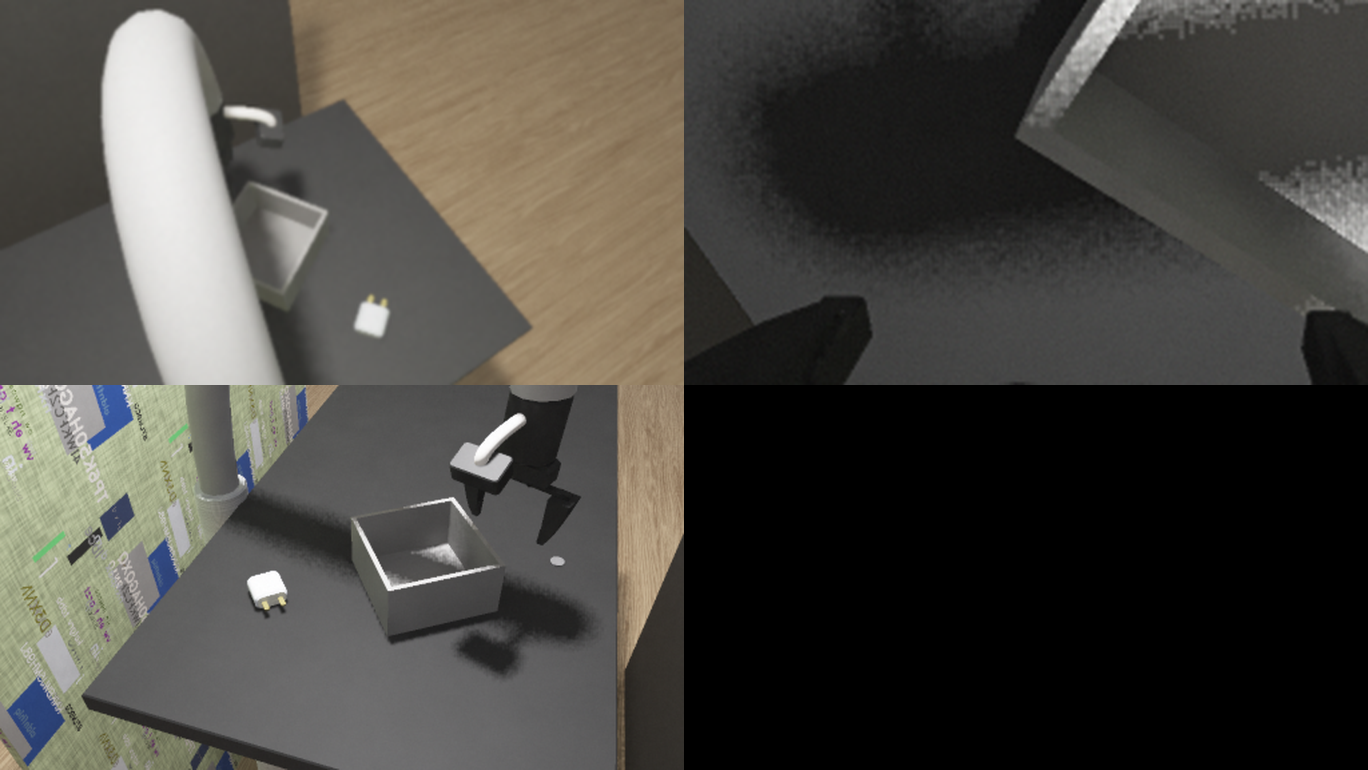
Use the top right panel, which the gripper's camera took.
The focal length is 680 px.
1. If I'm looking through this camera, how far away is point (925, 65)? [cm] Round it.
It's 23cm away.
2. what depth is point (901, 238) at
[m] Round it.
Maybe 0.25m.
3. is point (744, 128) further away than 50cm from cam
No
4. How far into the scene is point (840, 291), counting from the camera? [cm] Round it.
About 27cm.
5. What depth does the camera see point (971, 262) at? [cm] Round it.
Close to 25cm.
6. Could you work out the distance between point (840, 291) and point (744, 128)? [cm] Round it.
The distance is about 7cm.
